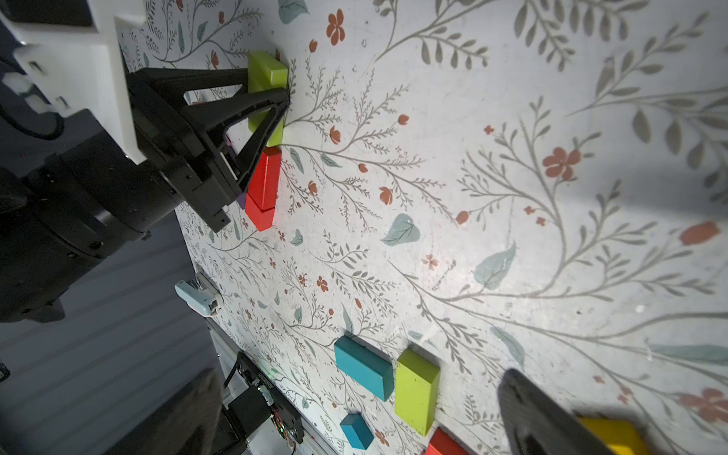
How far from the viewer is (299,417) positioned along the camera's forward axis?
46.1cm

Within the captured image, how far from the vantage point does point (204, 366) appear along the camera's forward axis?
0.74 metres

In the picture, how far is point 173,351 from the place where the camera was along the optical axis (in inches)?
26.66

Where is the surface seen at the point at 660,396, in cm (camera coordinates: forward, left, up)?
(12.3, -12.9, -6.8)

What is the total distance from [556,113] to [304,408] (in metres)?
0.47

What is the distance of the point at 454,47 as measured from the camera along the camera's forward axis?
0.13 m

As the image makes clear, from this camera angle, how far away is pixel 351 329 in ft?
0.89

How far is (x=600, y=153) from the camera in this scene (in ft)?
0.36

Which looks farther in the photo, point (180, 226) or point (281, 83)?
point (180, 226)

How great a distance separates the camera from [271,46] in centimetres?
21.4

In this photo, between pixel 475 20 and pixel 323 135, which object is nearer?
pixel 475 20

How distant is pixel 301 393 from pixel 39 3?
1.463ft

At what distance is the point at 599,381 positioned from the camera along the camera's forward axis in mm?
137

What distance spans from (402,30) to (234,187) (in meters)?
0.14

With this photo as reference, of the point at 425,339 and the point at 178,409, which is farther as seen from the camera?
the point at 425,339

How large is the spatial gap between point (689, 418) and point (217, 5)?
391 mm

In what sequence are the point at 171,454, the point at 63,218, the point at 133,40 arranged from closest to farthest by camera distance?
the point at 171,454 < the point at 63,218 < the point at 133,40

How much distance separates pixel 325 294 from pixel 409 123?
0.18 m

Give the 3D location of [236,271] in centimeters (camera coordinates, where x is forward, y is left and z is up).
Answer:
(43.9, 20.0, -6.4)

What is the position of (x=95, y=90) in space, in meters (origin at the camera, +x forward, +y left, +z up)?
(0.137, 0.133, 0.063)

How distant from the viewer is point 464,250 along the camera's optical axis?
162mm

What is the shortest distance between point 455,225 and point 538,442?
99mm

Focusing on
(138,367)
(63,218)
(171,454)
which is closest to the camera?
(171,454)
